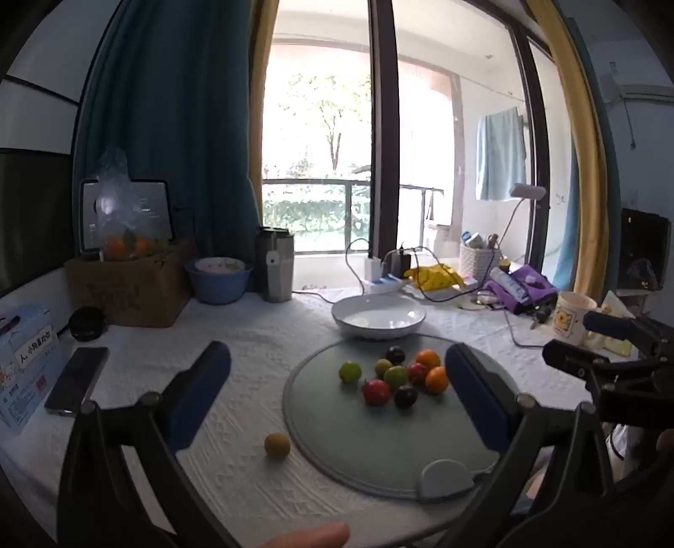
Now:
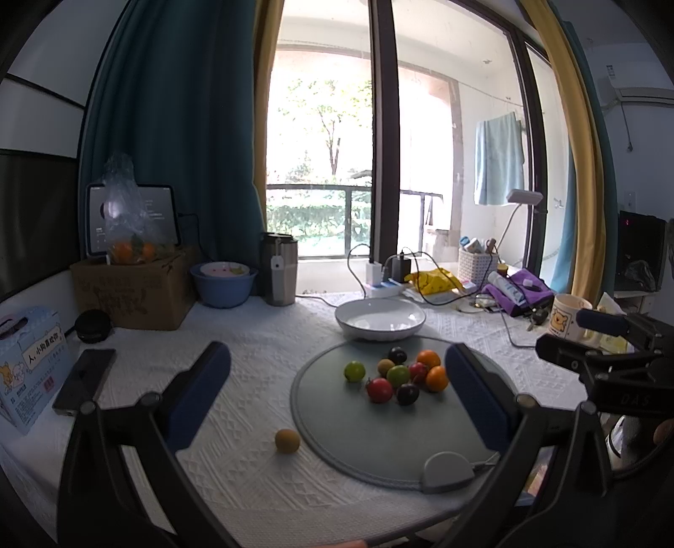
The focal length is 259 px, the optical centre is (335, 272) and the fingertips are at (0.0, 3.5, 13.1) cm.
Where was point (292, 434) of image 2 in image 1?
[283, 439]
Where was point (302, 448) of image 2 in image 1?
[293, 453]
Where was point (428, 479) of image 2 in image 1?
[425, 488]
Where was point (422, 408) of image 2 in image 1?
[421, 411]
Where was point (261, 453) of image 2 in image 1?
[251, 458]
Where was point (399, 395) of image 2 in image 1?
[396, 398]
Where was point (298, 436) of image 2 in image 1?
[288, 441]
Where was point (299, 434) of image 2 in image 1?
[290, 438]
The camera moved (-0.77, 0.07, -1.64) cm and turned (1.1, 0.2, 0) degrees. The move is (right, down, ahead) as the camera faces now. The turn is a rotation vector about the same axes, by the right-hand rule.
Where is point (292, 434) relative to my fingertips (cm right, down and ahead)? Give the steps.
Same point in image 1: (283, 439)
Lens distortion: too large to triangulate
Estimated depth ≈ 21.4 cm
Right of the camera ≈ -4.1 cm
Down from the camera ≈ 15.9 cm
Offset = (right, down, depth) - fingertips = (-4.1, 15.9, 21.4) - (0.0, 3.5, 13.1) = (-4.1, 12.4, 8.3) cm
Between the fingers? no
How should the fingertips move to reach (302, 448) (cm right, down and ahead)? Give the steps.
Same point in image 1: (293, 453)
Lens distortion: too large to triangulate
Estimated depth ≈ 21.7 cm
Right of the camera ≈ -3.3 cm
Down from the camera ≈ 17.9 cm
Offset = (right, down, depth) - fingertips = (-3.3, 17.9, 21.7) - (0.0, 3.5, 13.1) = (-3.3, 14.4, 8.6) cm
Between the fingers? no
